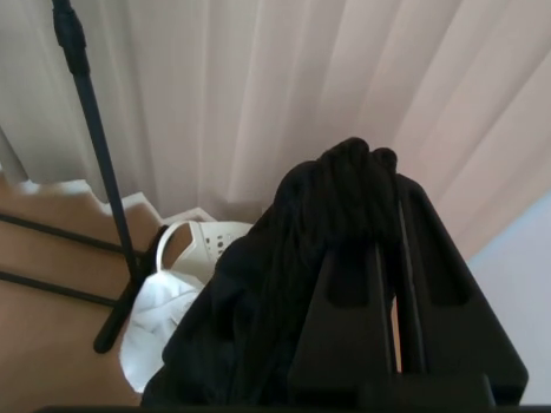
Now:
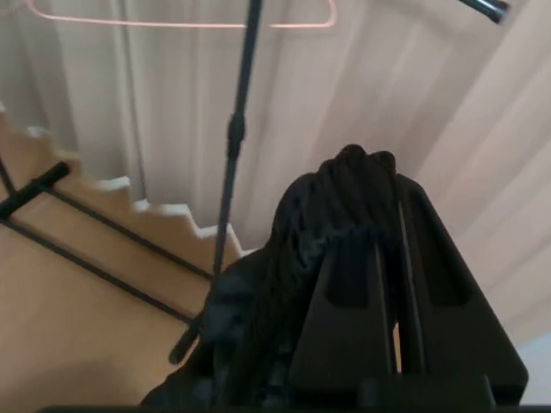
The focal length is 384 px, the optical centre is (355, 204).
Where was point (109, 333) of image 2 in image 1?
[11, 337]
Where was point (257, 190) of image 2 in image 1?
[155, 138]
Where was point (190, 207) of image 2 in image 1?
[88, 181]
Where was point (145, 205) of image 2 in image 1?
[33, 187]
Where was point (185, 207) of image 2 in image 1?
[84, 182]
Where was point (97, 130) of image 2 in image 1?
out of view
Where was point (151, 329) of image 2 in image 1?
[66, 322]
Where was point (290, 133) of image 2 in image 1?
[169, 54]
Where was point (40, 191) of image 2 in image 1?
out of view
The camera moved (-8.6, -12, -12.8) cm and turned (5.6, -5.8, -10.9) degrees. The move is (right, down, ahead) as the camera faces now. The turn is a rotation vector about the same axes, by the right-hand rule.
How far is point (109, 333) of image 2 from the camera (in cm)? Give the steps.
In image 1: (11, 337)
Lens distortion: too large to triangulate
Estimated depth ≈ 112.7 cm
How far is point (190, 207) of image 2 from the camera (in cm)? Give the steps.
In image 1: (88, 181)
Lens distortion: too large to triangulate
Estimated depth ≈ 140.6 cm
